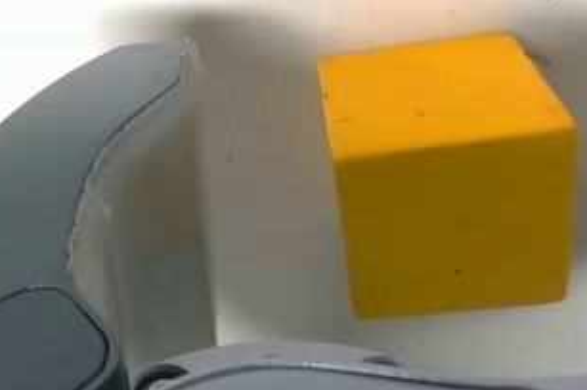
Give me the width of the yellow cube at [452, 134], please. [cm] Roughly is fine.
The yellow cube at [452, 134] is roughly 4 cm across.

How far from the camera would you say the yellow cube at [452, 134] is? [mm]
The yellow cube at [452, 134] has a depth from the camera of 127 mm.

